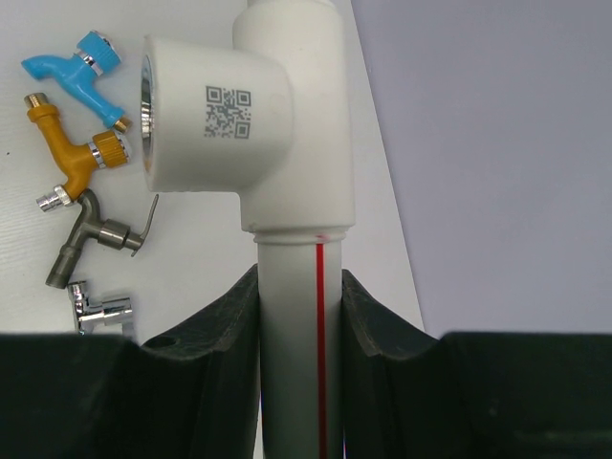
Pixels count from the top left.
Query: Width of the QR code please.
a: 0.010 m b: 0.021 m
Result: a
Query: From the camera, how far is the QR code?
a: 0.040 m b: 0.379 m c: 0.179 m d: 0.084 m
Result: d
